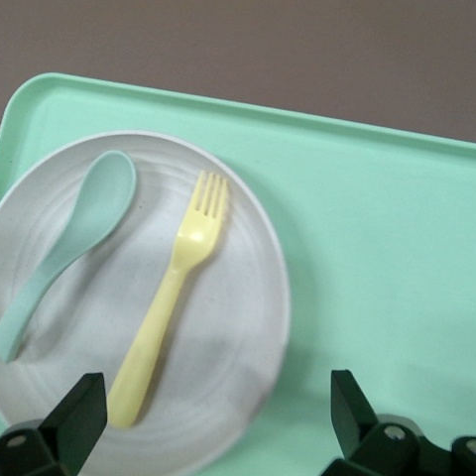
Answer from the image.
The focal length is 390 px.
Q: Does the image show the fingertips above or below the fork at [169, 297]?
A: In the image, the fingertips are below the fork at [169, 297].
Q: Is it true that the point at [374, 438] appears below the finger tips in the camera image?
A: Yes.
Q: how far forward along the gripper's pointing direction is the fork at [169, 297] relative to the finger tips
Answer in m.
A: 0.059 metres or so.
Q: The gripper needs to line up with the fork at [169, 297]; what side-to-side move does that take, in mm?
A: I'd say 32 millimetres to the left.
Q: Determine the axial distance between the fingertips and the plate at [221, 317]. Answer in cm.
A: 5.8 centimetres along the approach axis.
